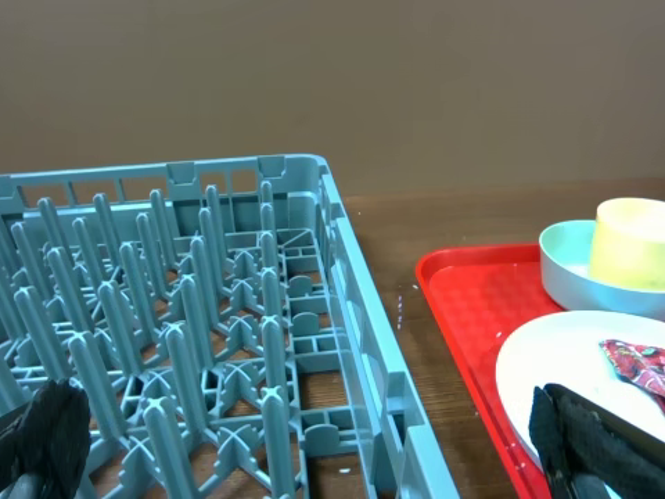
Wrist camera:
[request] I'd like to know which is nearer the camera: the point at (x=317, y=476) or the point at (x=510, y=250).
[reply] The point at (x=317, y=476).
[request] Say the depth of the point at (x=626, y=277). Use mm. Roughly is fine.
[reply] 352 millimetres.
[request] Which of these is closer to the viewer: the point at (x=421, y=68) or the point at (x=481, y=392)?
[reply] The point at (x=481, y=392).
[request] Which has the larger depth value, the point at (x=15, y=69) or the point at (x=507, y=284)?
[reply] The point at (x=15, y=69).
